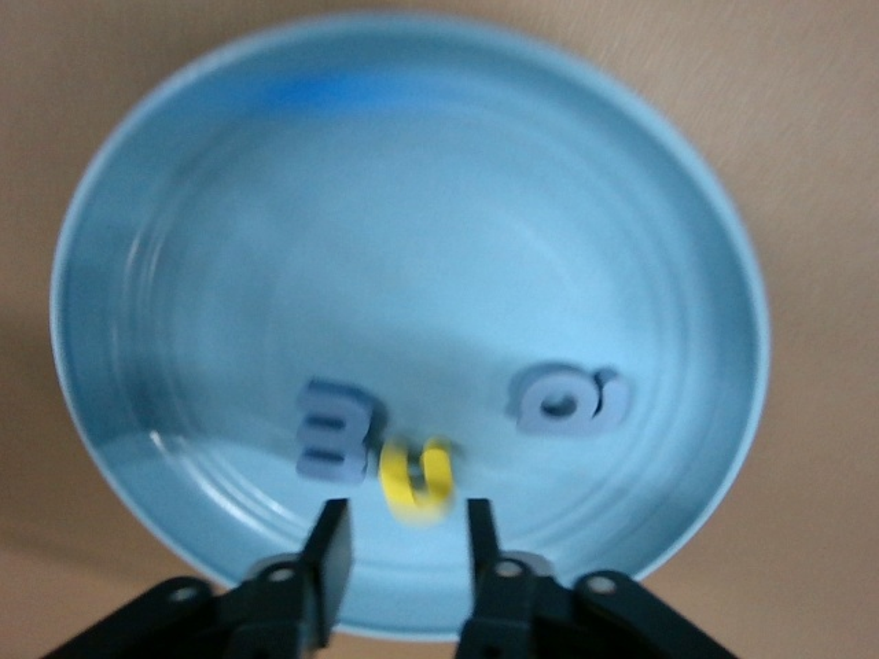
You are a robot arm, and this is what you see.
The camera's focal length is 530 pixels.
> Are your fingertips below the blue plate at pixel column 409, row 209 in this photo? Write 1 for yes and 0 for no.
1
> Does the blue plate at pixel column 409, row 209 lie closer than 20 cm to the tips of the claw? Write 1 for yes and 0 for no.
1
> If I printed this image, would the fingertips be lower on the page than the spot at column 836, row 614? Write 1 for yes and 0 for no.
0
